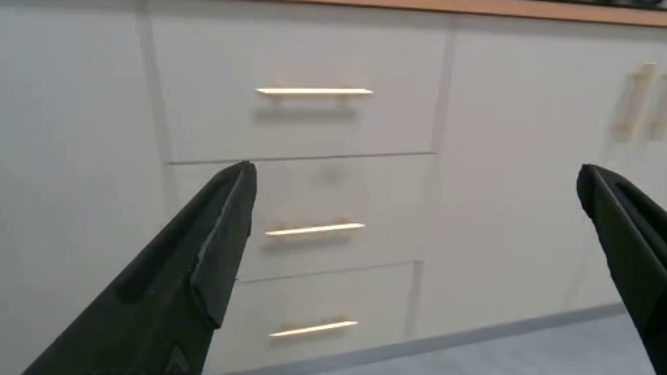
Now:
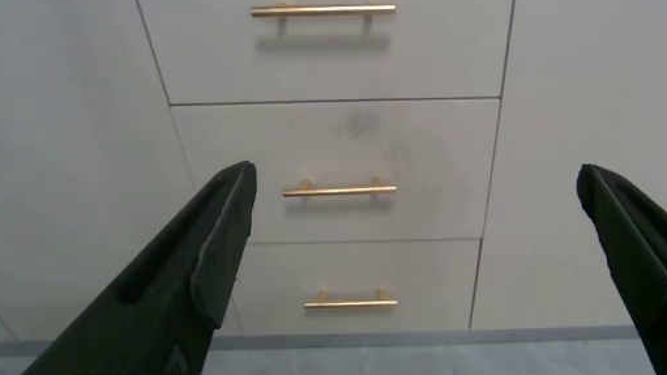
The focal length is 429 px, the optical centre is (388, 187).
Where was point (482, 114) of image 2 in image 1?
[422, 165]
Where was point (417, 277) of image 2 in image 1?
[367, 300]
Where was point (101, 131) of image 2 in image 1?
[94, 190]
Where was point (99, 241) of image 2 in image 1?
[65, 298]
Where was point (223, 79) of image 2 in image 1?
[223, 142]
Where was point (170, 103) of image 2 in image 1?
[168, 162]
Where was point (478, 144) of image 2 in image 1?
[418, 187]
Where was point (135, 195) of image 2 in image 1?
[116, 248]
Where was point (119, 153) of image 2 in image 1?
[108, 210]
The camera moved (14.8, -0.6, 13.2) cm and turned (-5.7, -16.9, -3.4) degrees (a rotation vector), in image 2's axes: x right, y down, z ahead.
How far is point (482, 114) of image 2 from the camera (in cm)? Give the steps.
In image 1: (422, 165)
Lens distortion: small
With the camera's turn undone = (422, 165) rotated by (5.7, 16.9, 3.4) degrees = (560, 125)
Shift in x = 560 − 482 = 78 px
Pixels from centre = 560 − 388 = 172 px
Depth = (focal length × move right − pixels from centre × move ahead) / shift = (429 × 14.8 − 172 × 13.2) / 78 = (6349.2 − 2270.4) / 78 = 4078.8 / 78 = 52.3 cm
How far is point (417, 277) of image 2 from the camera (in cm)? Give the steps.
In image 1: (367, 300)
Lens distortion: small
With the camera's turn undone = (367, 300) rotated by (5.7, 16.9, 3.4) degrees = (489, 260)
Shift in x = 489 − 417 = 72 px
Pixels from centre = 489 − 388 = 101 px
Depth = (focal length × move right − pixels from centre × move ahead) / shift = (429 × 14.8 − 101 × 13.2) / 72 = (6349.2 − 1333.2) / 72 = 5016 / 72 = 69.7 cm
